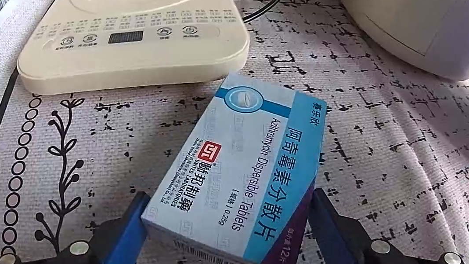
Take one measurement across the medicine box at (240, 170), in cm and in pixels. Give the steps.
Real size ≈ 6.1 cm
Endpoints: (182, 146), (310, 200)
Apparent size = sqrt((310 - 182)^2 + (200 - 146)^2) = 139 px
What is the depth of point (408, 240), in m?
0.127
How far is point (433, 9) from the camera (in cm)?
18.3
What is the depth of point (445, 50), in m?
0.207
